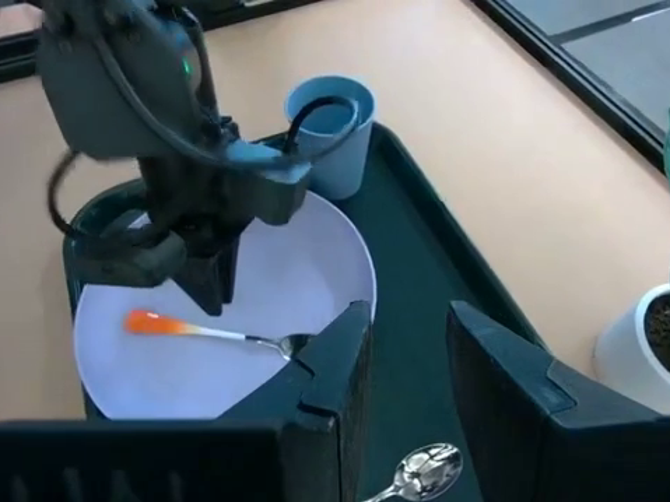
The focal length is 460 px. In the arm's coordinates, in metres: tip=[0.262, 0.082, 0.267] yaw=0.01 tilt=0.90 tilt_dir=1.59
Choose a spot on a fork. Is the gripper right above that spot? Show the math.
Fork: pixel (210, 332)
Spot straight below the gripper: (397, 461)
Error right in the image: about -0.162 m
Error up in the image: about 0.103 m
Image right, in the arm's axes = (cos(yaw), sin(yaw)) = (cos(0.01), sin(0.01)) = (1.000, 0.010)
Image up, in the arm's axes = (-sin(yaw), cos(yaw)) = (-0.010, 1.000)
Move = error right * image right + error up * image up = -0.162 * (1.000, 0.010) + 0.103 * (-0.010, 1.000) = (-0.163, 0.101) m
Target = tip + move = (0.262, 0.082) + (-0.163, 0.101) = (0.099, 0.183) m
Length of the move = sqrt((-0.163)^2 + 0.101^2) = 0.192 m
Lined up (within 0.02 m)? 0.192 >= 0.02, so no
